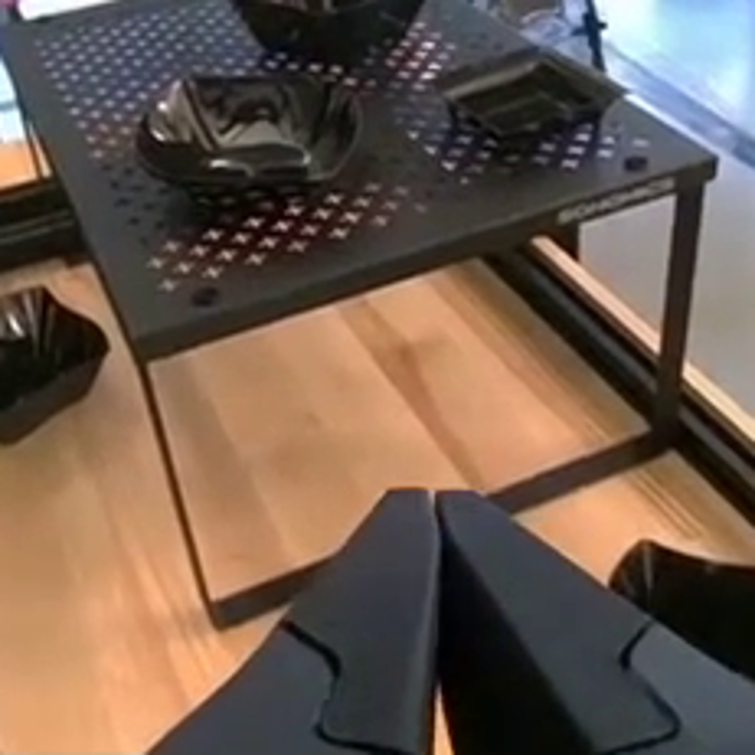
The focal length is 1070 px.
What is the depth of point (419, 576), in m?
0.083
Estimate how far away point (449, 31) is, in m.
0.508
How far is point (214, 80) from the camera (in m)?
0.413
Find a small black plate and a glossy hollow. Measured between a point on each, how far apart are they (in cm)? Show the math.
Small black plate: pixel (240, 132), depth ≈ 39.3 cm
Glossy hollow: pixel (328, 1), depth ≈ 51.8 cm
Difference in the image plane ≈ 9.5 cm
Depth difference = 51.8 − 39.3 = 12.5 cm
Distance = √(difference in the image plane² + depth difference²) = √(9.5² + 12.5²) = 15.7 cm
